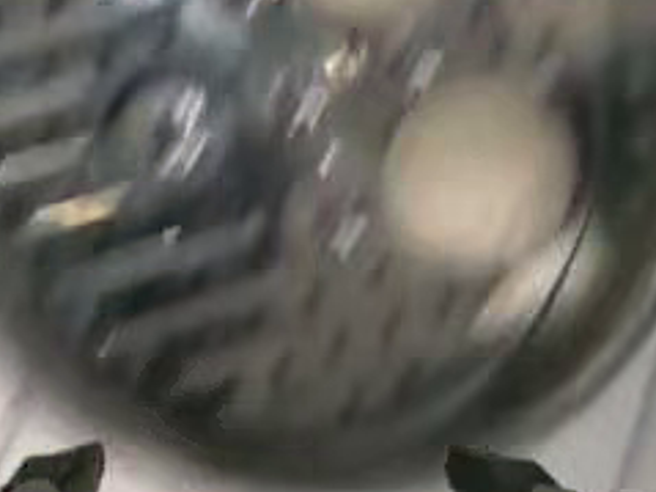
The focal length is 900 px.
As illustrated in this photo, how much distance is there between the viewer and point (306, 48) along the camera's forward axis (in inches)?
14.67

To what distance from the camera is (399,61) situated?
1.240ft

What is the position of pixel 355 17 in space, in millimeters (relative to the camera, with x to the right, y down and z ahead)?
(10, -94, 374)

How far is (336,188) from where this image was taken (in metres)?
0.38

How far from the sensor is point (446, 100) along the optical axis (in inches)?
14.94

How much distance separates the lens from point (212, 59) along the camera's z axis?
36.5 cm

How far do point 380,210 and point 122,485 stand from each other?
208 mm

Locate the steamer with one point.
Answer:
[171,237]

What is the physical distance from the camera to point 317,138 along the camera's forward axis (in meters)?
0.38

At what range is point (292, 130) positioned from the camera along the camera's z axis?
373 mm

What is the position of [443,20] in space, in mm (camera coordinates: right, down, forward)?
(46, -93, 379)

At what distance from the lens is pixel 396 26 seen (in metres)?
0.38
